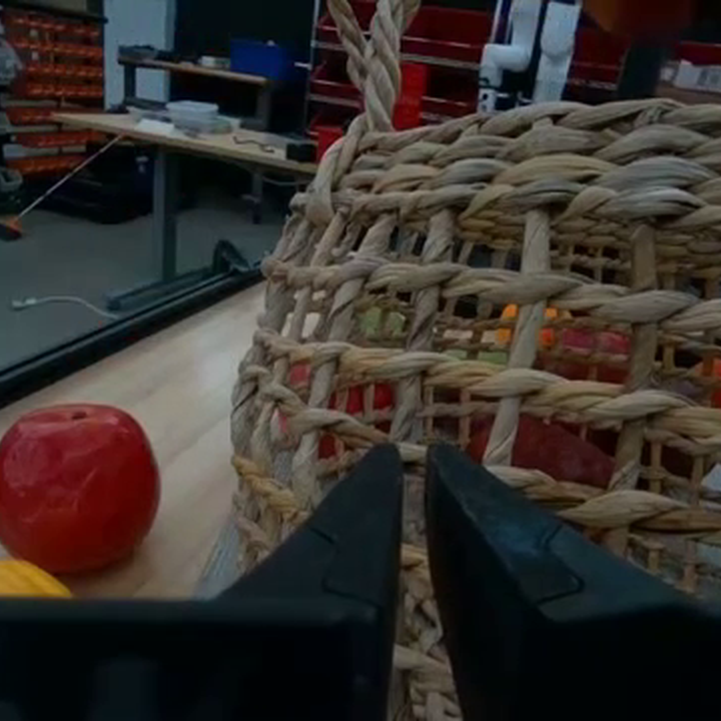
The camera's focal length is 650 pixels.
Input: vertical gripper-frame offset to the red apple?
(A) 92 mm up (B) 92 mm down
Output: B
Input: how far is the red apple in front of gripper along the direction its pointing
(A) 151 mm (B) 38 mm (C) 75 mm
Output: A
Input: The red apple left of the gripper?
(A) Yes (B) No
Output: A
